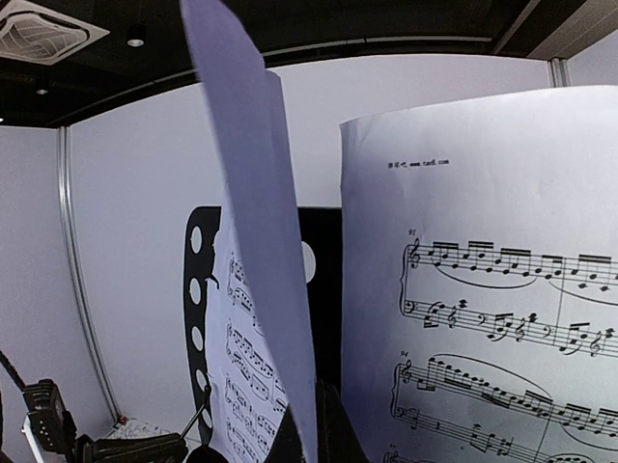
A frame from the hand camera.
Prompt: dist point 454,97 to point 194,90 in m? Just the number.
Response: 0.504

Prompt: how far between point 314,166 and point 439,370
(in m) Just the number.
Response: 0.507

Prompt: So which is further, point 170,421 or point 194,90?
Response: point 170,421

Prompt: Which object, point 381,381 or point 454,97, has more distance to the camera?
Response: point 454,97

